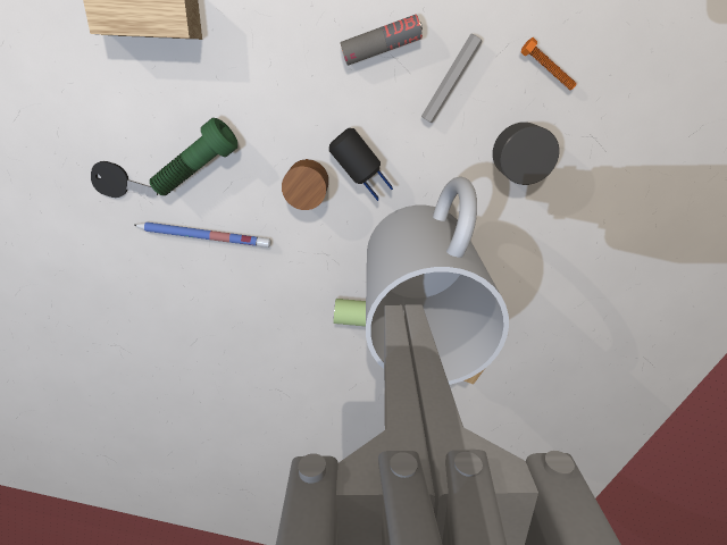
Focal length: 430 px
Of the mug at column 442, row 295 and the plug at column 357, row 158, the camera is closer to the plug.
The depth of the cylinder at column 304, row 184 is 12 in.
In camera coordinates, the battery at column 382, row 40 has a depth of 10 in.
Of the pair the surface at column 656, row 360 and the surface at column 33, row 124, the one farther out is the surface at column 656, row 360.
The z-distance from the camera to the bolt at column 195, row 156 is 12 in.
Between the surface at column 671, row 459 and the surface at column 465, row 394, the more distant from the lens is the surface at column 671, row 459.
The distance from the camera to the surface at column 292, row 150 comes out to 12 in.
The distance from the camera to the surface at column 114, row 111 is 12 in.
